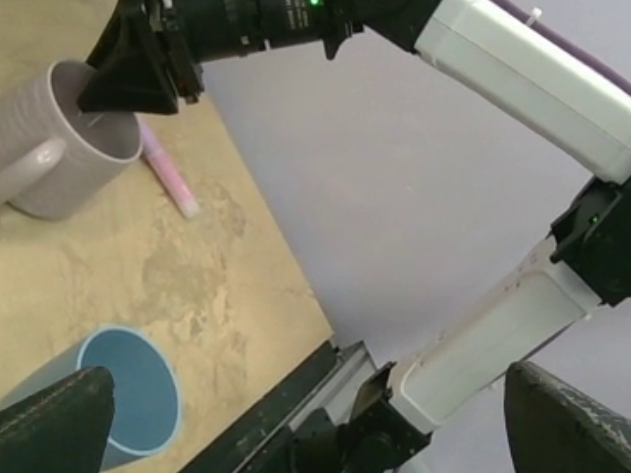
Rejecting the object shown lower in the frame, which of the white mug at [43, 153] or the blue cup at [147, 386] would be chosen?
Answer:
the white mug
If I push the white mug from its right side, will it move away from the centre or toward the centre of the photo?
Answer:
away from the centre
Which side of the blue cup, right or left from the camera's view, is nearer to the white mug for a hand to reach in?
Answer:
left
